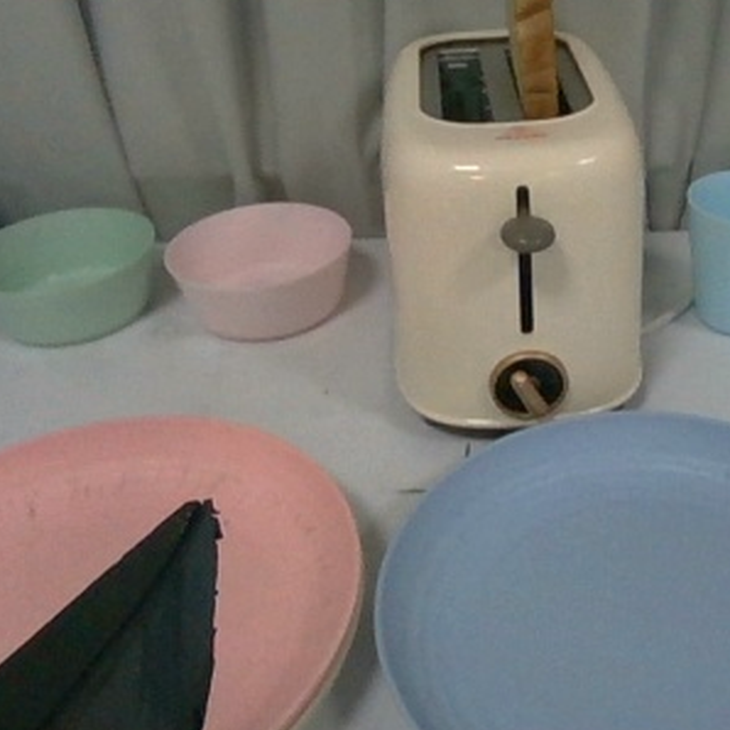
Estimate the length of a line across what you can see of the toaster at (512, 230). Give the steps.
Real size ≈ 12.6 cm
Endpoints: (388, 230), (643, 230)
Size in the image = 643 − 388 = 255 px
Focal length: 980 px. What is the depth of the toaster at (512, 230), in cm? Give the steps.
Depth = focal length × real size / size in the image = 980 × 12.6 / 255 = 48.4 cm
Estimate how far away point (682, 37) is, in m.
0.61
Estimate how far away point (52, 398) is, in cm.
56.6
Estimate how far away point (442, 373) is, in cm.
50.1
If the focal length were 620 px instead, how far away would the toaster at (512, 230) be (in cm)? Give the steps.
Depth = focal length × real size / size in the image = 620 × 12.6 / 255 = 30.6 cm
